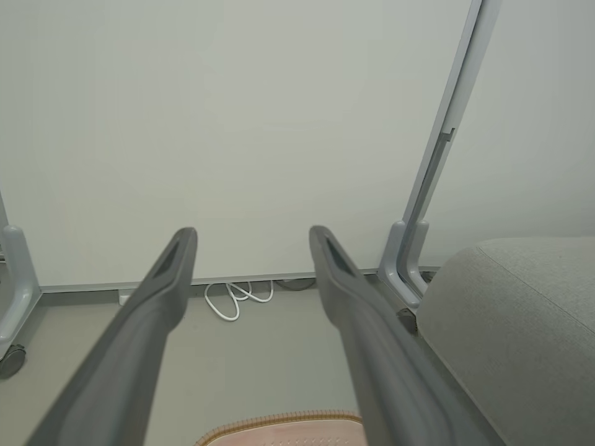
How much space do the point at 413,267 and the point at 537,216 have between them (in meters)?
0.451

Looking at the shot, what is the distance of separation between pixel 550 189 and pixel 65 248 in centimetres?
136.9

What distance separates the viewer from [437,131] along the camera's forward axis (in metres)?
0.791

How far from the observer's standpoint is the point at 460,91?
0.755 meters

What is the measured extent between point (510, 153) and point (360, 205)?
1.477ft

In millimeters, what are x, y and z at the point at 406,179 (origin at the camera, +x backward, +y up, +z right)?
(-833, 115, 289)

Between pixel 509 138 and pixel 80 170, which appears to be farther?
pixel 509 138

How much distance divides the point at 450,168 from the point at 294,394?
69.3cm

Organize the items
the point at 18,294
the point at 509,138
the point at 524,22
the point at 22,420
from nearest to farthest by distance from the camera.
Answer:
the point at 22,420
the point at 18,294
the point at 524,22
the point at 509,138

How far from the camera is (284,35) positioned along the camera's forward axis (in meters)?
0.576

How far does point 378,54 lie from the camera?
65.0 centimetres

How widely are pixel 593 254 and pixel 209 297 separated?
0.829 metres

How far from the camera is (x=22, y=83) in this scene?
0.472 meters

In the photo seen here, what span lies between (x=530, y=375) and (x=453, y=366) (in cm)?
15.0

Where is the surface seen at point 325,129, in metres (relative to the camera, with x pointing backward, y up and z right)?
(-0.694, 0.215, 0.063)

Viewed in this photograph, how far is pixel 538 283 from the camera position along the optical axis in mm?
503

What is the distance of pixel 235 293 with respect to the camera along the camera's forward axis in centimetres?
86.9

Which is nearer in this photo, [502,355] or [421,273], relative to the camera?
[502,355]

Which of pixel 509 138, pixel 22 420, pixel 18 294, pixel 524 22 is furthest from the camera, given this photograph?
pixel 509 138

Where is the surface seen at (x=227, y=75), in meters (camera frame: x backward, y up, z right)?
(-0.578, 0.294, -0.138)

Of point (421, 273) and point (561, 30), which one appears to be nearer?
point (561, 30)

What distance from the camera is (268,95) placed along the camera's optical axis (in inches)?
24.41

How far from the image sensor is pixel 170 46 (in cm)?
52.3
